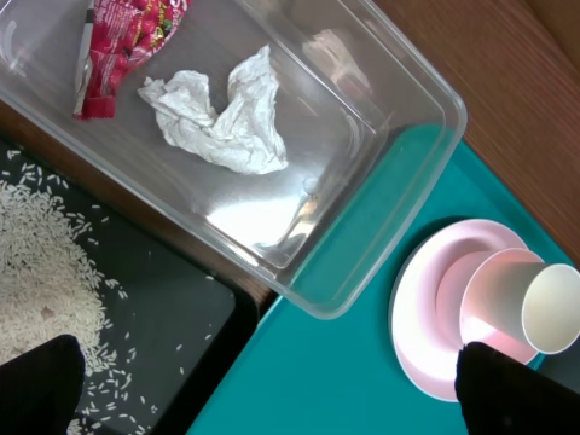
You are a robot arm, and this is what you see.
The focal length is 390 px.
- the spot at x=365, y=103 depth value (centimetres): 35.8
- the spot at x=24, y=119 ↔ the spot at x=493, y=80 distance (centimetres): 44.1
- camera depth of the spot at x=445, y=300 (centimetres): 37.8
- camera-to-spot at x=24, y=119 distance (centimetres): 27.6
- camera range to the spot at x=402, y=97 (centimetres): 31.3
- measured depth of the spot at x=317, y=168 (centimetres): 35.5
